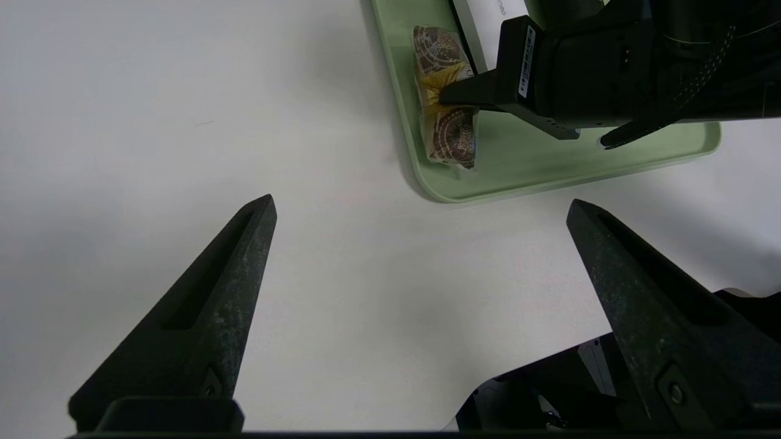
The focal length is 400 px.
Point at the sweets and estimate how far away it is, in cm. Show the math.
Position in the image: (454, 130)
Endpoints: (439, 26), (454, 166)
Span in the image = √((454 − 439)² + (166 − 26)²) = 141 px
Actual span ≈ 11.5 cm
Distance from the camera = focal length × actual span ÷ span in the image = 400 × 11.5 ÷ 141 = 32.6 cm
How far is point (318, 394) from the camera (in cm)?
27.1
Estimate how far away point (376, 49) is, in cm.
33.2
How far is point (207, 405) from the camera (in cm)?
6.2
